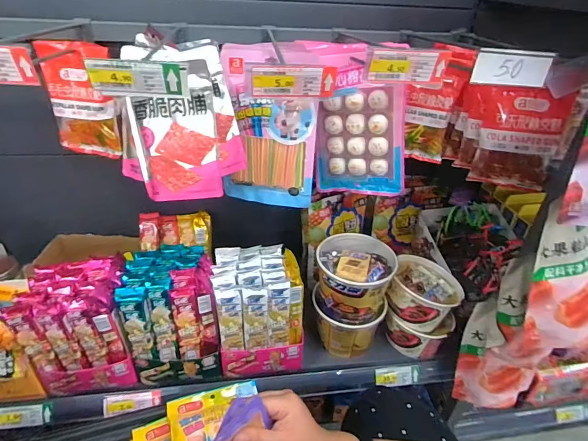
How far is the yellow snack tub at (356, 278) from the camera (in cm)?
73.7
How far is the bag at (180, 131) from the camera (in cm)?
53.8
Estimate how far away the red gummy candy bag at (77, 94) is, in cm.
63.4
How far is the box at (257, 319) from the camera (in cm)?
72.6
